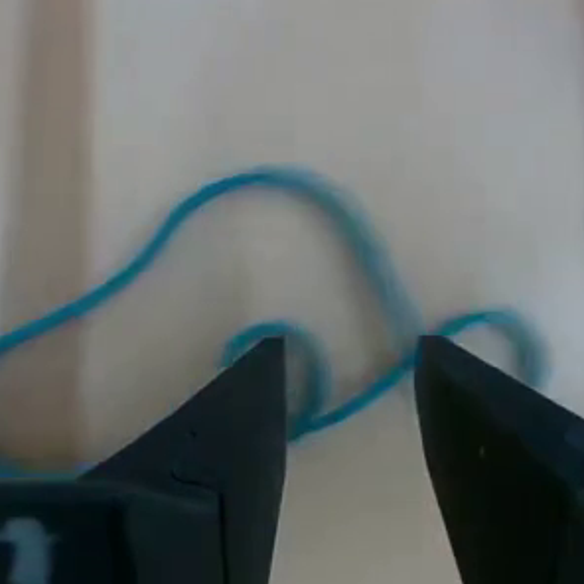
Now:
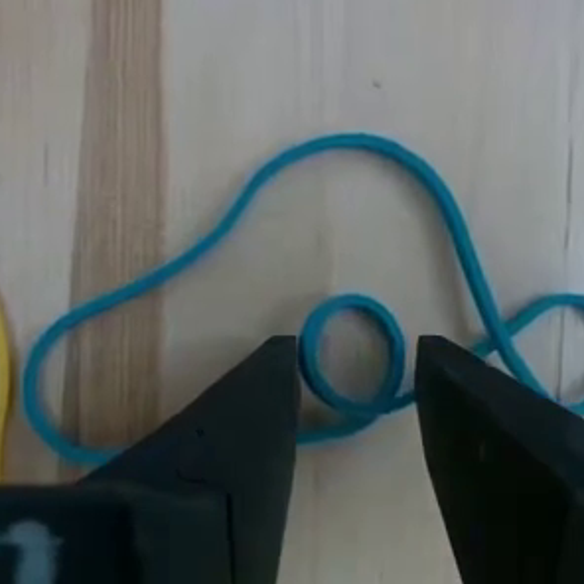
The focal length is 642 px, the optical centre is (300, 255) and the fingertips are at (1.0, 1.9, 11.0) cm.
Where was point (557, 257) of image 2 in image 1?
[468, 277]
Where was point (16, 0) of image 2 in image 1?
out of view
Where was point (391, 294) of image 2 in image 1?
[308, 315]
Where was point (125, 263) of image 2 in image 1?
[51, 292]
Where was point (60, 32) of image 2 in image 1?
out of view
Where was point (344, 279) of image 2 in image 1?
[262, 302]
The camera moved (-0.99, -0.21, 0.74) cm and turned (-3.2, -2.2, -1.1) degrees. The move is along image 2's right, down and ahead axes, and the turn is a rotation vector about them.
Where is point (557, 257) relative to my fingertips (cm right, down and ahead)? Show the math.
In image 1: (468, 277)
Lens distortion: small
With the camera's turn undone = (468, 277) rotated by (3.2, 2.2, 1.1) degrees = (494, 245)
Shift in x = 494 − 557 = -63 px
Pixels from centre = 494 − 300 = 194 px
Depth = (focal length × move right − pixels from centre × move ahead) / shift = (642 × (-0.99) − 194 × 0.74) / (-63) = (-635.58 − 143.56) / (-63) = -779.14 / (-63) = 12.4 cm
Right of the camera = (x − centre x) × depth / focal length = (557 − 300) × 12.4 / 642 = 5.0 cm
Down from the camera = (y − centre y) × depth / focal length = (257 − 255) × 12.4 / 642 = 0.0 cm
From the fingertips = (right, down, depth) − fingertips = (5.0, 0.0, 12.4) − (1.0, 1.9, 11.0) = (4.0, -1.9, 1.4) cm
Would the fingertips close on that exact spot? no
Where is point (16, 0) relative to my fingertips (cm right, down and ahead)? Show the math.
In image 1: out of view, so can't triangulate
Estimated depth ≈ 9.8 cm
Right of the camera = (x − centre x) × depth / focal length = (16 − 300) × 9.8 / 642 = -4.3 cm
Down from the camera = (y − centre y) × depth / focal length = (0 − 255) × 9.8 / 642 = -3.9 cm
From the fingertips = (right, down, depth) − fingertips = (-4.3, -3.9, 9.8) − (1.0, 1.9, 11.0) = (-5.3, -5.8, -1.2) cm
Would the fingertips close on that exact spot? no
